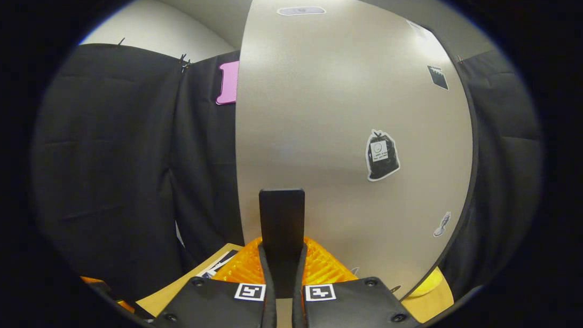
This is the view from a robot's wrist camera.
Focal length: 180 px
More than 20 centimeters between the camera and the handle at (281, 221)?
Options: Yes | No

No

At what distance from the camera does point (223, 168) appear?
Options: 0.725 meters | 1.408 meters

0.725 meters

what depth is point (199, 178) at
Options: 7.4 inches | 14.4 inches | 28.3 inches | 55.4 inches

28.3 inches

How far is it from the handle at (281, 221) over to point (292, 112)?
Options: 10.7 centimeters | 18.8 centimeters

10.7 centimeters

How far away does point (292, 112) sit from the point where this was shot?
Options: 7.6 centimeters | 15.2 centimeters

15.2 centimeters

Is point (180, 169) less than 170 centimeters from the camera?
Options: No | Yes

Yes

